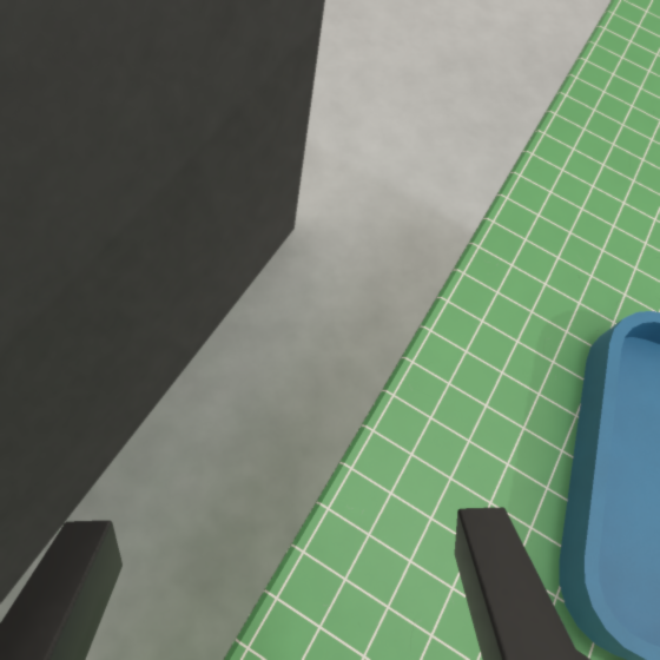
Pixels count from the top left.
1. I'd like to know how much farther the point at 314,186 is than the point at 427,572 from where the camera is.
About 94.1 cm
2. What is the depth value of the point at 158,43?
About 47.5 cm
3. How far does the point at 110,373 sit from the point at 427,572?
About 57.5 cm
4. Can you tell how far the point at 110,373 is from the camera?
About 73.7 cm
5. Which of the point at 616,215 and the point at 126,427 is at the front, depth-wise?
The point at 616,215
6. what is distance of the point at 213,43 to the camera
About 54.7 cm
